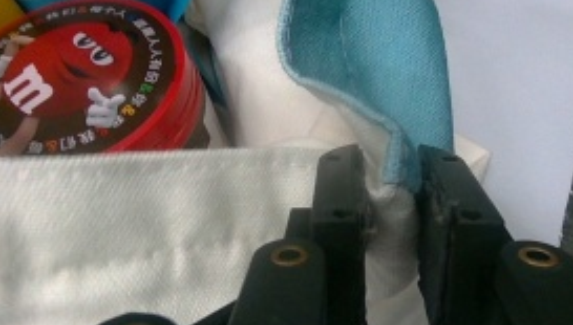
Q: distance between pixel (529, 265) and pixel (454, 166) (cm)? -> 3.1 cm.
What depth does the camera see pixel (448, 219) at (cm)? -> 7.5 cm.
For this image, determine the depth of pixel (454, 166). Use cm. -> 9.1 cm.
